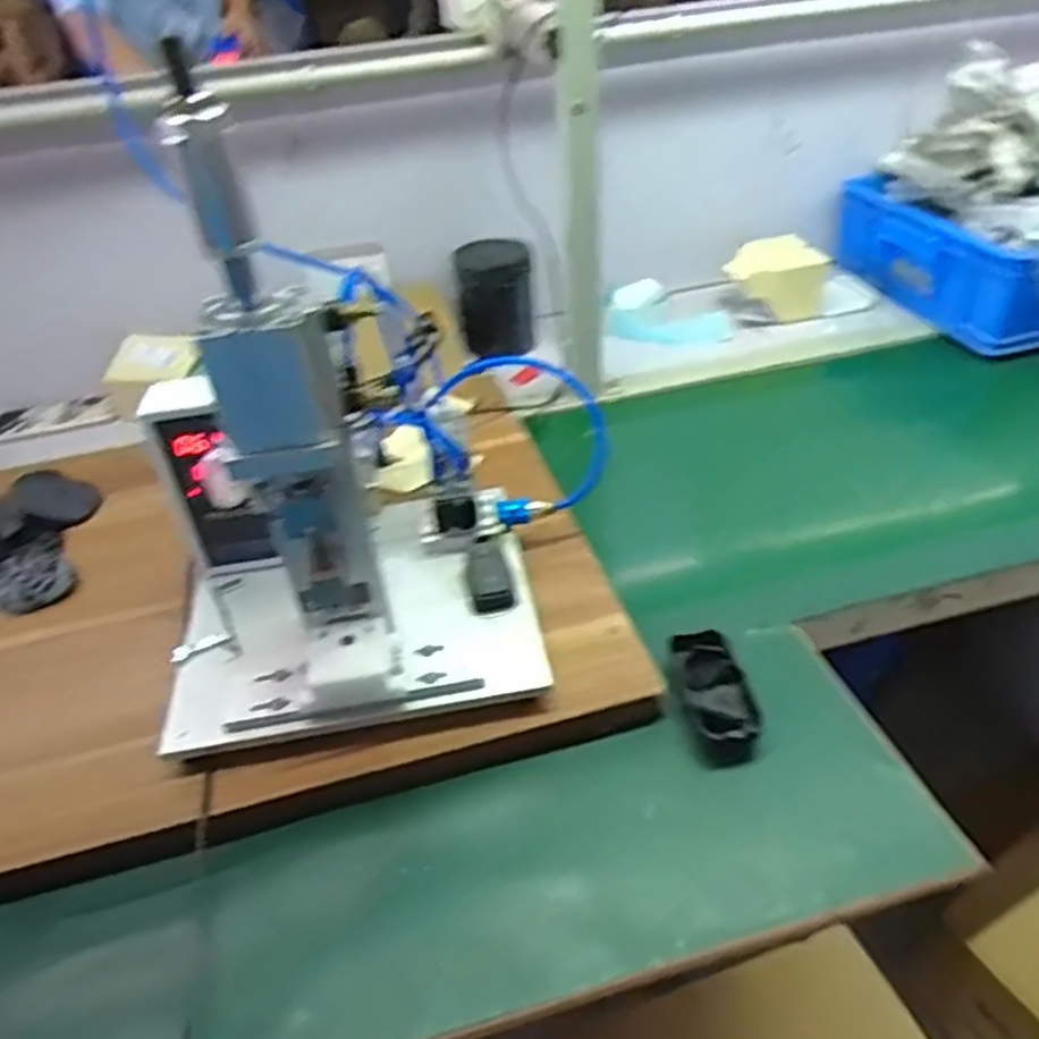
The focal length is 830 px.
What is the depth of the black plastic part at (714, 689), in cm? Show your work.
Edge pixels: (686, 633), (742, 764)
Real span ≈ 11.5 cm
Apparent span = √((742 - 686)² + (764 - 633)²) = 142 px
Distance = focal length × real span / apparent span = 830 × 11.5 / 142 = 67.2 cm
